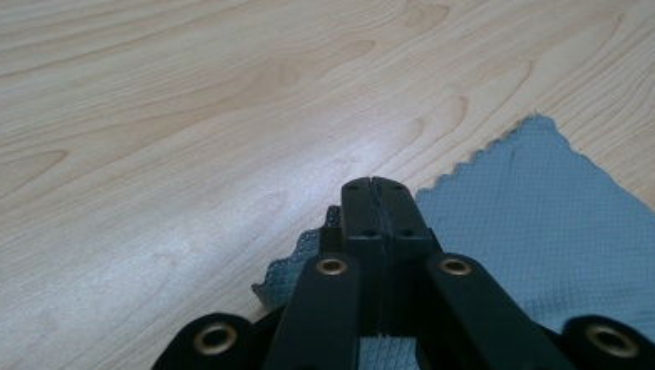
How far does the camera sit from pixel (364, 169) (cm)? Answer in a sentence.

Pixel (364, 169) appears at a camera distance of 17.2 cm.

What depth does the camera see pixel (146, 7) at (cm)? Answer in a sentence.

Relative to the camera, pixel (146, 7) sits at a depth of 19.5 cm.

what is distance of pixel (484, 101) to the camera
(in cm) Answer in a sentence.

Pixel (484, 101) lies at roughly 20.4 cm from the camera.

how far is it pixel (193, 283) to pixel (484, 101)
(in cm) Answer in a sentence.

Pixel (484, 101) lies at a distance from pixel (193, 283) of about 17.7 cm.

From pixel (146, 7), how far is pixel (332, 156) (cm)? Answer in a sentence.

Pixel (146, 7) and pixel (332, 156) are 13.0 cm apart.

